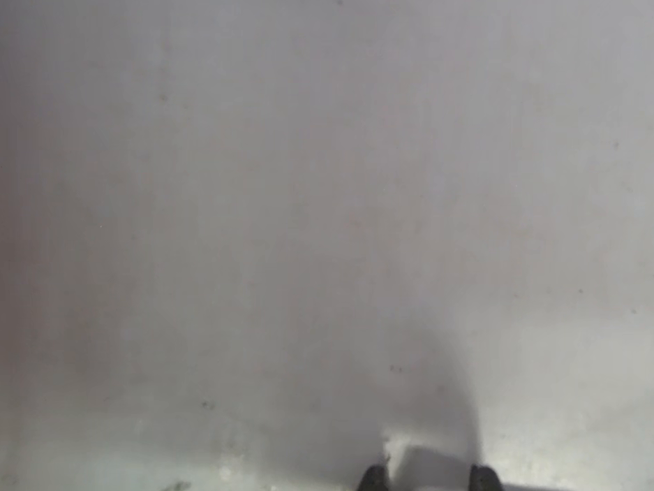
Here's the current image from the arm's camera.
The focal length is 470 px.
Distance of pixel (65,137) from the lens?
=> Roughly 88 mm.
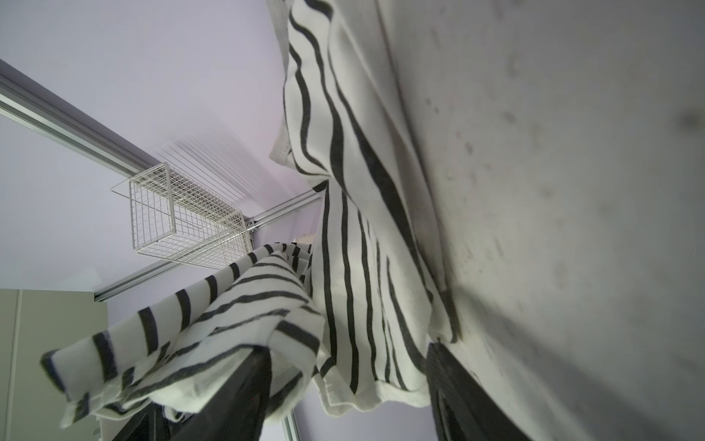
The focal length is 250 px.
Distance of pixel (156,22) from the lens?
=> Roughly 328 mm.
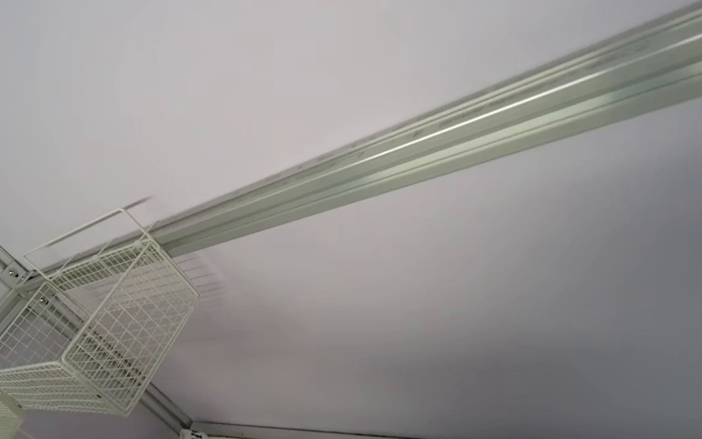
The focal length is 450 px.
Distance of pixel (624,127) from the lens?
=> Roughly 307 mm.
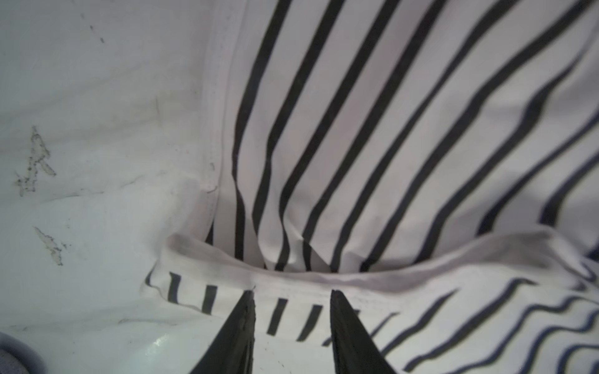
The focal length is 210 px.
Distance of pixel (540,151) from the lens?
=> Roughly 87 mm.
